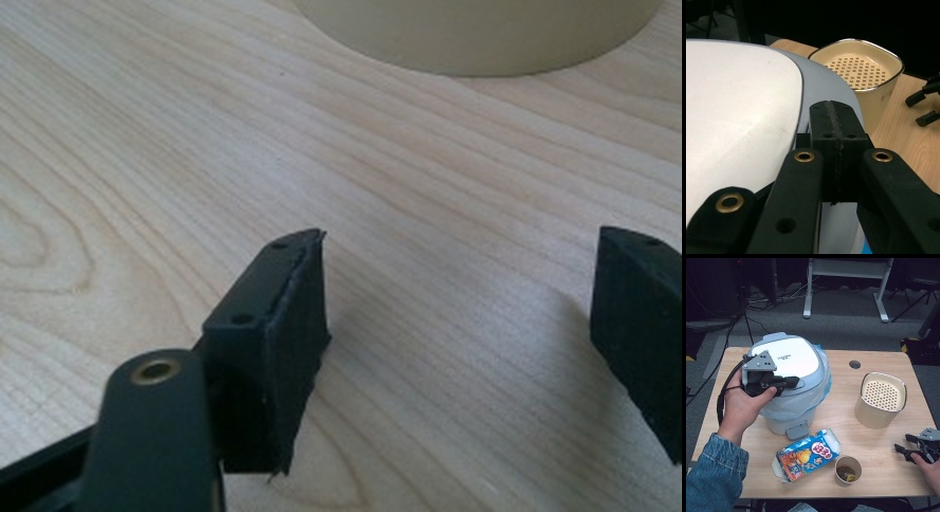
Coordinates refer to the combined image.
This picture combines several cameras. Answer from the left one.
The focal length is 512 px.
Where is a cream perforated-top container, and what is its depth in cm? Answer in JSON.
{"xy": [485, 5], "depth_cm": 12.6}
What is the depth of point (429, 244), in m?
0.117
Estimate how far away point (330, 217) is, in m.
0.121
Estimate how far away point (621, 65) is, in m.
0.147
